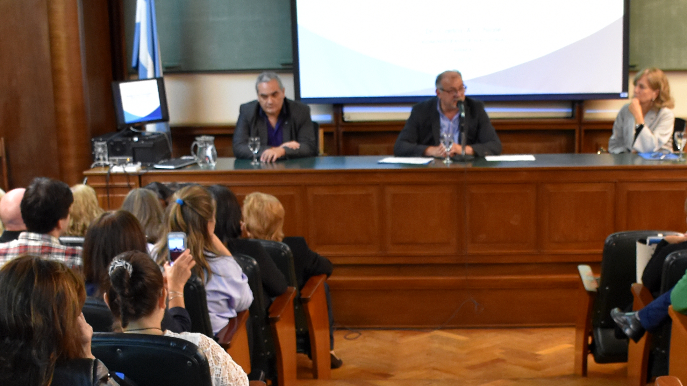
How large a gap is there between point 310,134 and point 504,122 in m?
1.93

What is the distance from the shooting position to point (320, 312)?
193 inches

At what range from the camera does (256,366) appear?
4249 millimetres

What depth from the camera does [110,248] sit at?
3207mm

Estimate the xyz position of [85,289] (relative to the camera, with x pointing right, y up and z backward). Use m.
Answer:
(-0.65, -0.25, -2.62)

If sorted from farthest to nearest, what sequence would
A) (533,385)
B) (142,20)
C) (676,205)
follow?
(142,20) > (676,205) > (533,385)

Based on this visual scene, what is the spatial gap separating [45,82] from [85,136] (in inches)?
18.2

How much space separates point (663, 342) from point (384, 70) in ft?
14.3

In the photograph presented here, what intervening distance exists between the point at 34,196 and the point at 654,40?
17.6ft

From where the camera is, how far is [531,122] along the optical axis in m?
7.76

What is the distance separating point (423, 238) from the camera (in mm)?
5730

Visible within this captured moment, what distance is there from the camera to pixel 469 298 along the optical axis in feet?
18.8

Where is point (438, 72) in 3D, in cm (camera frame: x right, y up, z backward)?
(73, 92, -772)

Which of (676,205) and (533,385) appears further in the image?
(676,205)

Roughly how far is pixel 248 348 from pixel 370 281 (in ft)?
5.95

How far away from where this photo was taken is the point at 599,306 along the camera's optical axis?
4557 millimetres

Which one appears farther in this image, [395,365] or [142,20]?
[142,20]

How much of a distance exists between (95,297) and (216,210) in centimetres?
118

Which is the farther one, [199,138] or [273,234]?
[199,138]

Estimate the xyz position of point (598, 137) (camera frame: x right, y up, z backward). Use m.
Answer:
(2.01, 0.44, -7.81)

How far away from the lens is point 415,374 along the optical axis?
4908 millimetres

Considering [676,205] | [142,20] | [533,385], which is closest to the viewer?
[533,385]

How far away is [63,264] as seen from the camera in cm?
228
